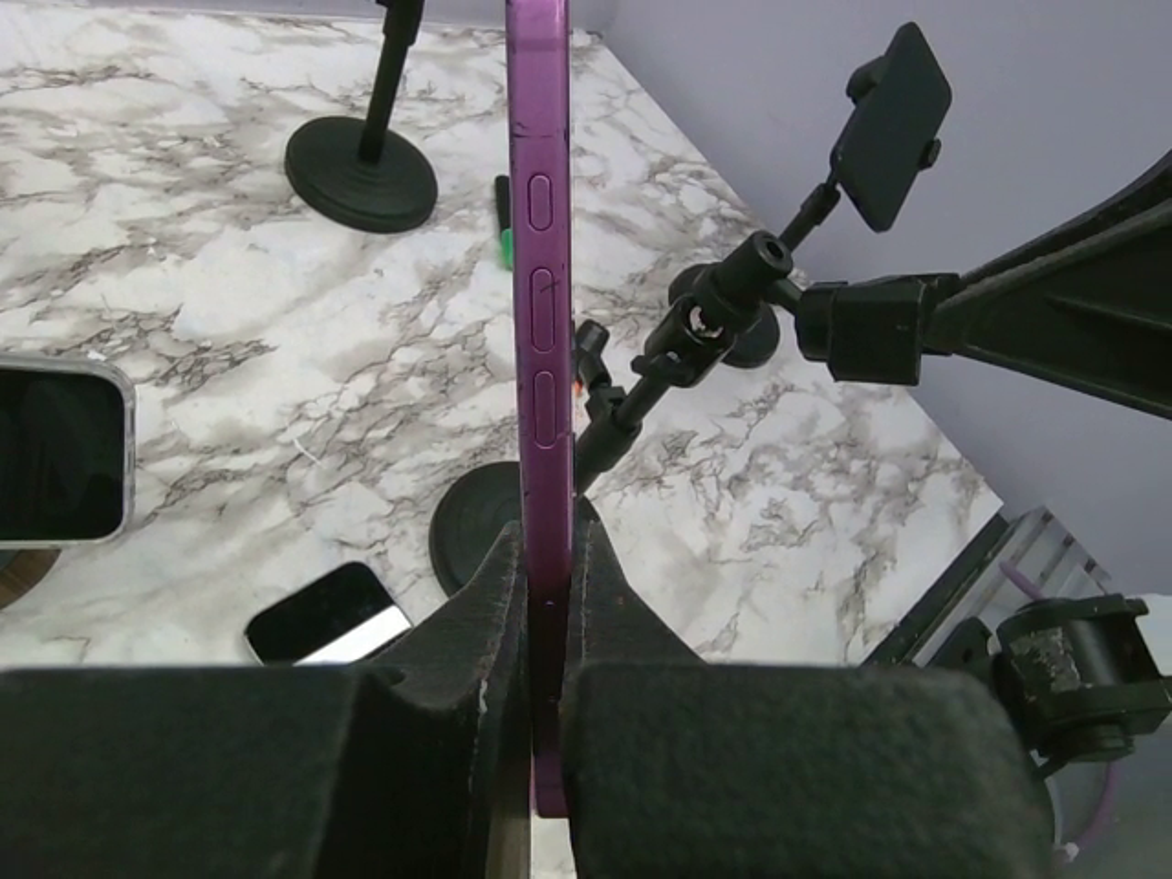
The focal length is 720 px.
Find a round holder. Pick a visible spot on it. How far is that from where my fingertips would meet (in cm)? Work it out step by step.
Where the fingertips would meet: at (559, 539), depth ~ 14.9 cm
Round holder: at (385, 196), depth ~ 52.7 cm
Ahead = object depth - fingertip depth = 52.7 - 14.9 = 37.8 cm
Right of the fingertips ~ -14.6 cm
Down from the fingertips ~ -20.4 cm
Distance = sqrt(ahead**2 + right**2 + down**2) = sqrt(37.8**2 + (-14.6)**2 + (-20.4)**2) = 45.4 cm
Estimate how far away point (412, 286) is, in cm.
51.6
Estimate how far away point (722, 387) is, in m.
0.609
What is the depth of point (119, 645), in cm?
32.2
